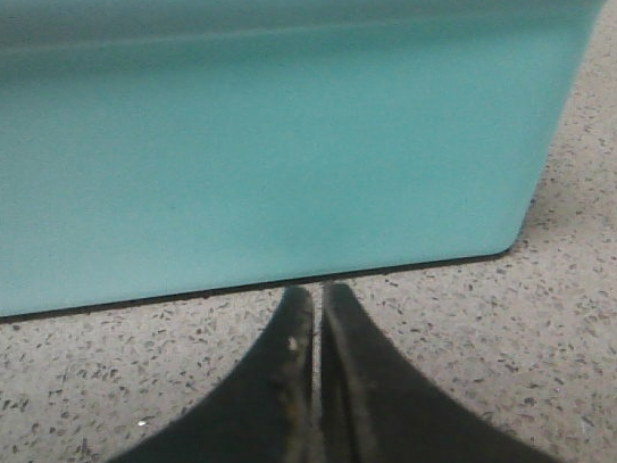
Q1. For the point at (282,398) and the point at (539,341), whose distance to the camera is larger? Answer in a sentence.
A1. The point at (539,341) is further.

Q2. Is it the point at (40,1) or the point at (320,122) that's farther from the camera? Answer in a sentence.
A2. The point at (320,122) is the farther one.

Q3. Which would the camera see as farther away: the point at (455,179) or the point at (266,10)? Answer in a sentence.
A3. The point at (455,179) is further.

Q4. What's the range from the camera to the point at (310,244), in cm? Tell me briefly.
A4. Around 17.7 centimeters.

